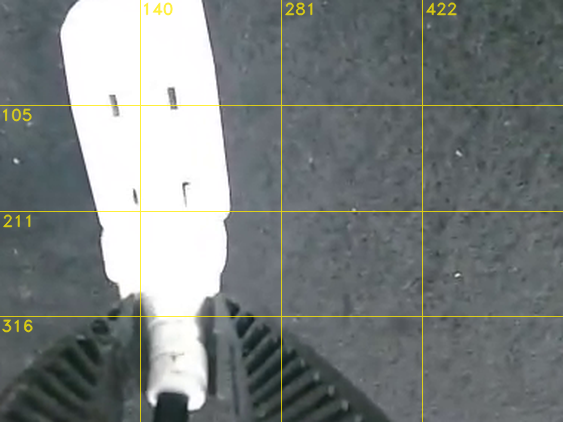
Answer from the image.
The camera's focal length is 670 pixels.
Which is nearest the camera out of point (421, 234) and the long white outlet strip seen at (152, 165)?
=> The long white outlet strip seen at (152, 165)
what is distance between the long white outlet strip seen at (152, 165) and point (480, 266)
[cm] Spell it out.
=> Ten centimetres
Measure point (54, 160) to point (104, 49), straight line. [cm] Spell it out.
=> Three centimetres
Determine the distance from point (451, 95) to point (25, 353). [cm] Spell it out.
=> Thirteen centimetres
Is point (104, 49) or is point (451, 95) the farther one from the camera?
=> Point (451, 95)
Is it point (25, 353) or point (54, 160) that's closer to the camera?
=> Point (54, 160)
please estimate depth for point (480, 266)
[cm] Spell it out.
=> Nineteen centimetres
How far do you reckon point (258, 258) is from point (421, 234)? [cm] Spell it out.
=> Four centimetres
